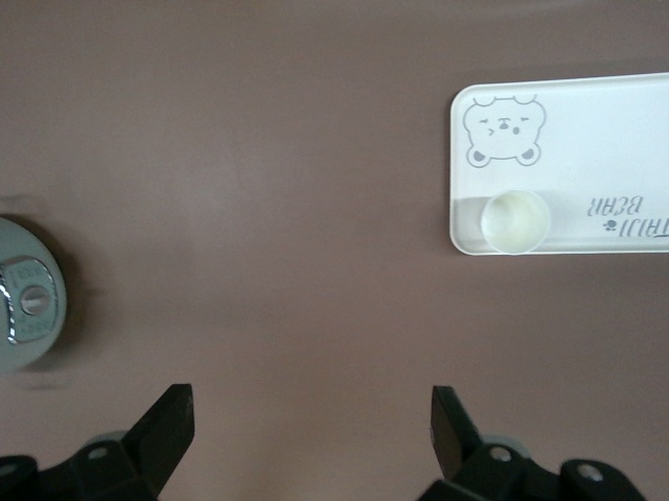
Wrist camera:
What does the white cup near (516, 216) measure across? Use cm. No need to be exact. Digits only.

9

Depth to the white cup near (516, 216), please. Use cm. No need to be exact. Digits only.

54

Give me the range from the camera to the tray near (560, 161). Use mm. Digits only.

524

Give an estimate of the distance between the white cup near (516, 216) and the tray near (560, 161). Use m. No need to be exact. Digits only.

0.09

